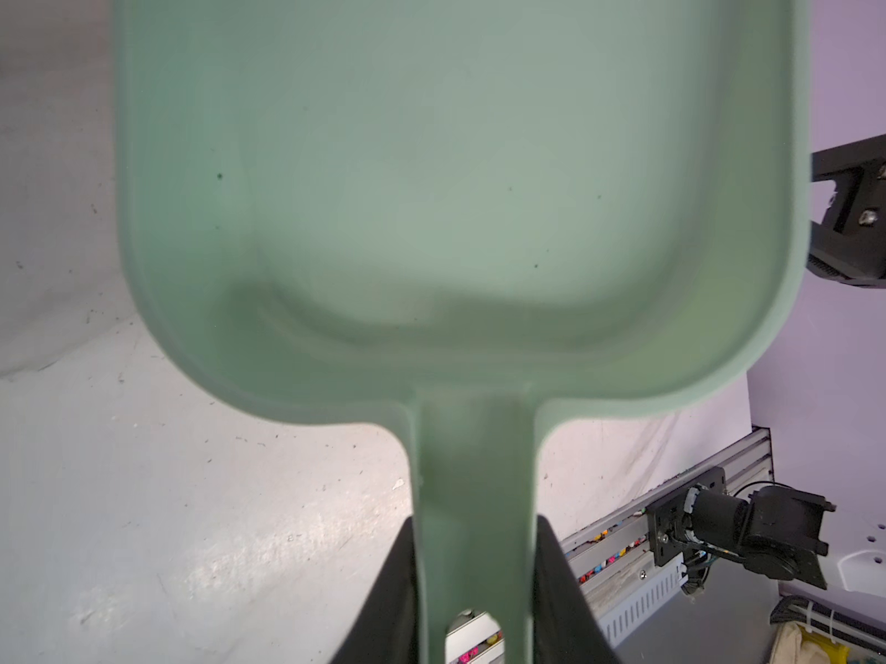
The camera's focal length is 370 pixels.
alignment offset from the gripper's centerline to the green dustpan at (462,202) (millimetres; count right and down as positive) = (-3, -72)
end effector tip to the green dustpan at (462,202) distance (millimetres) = 80
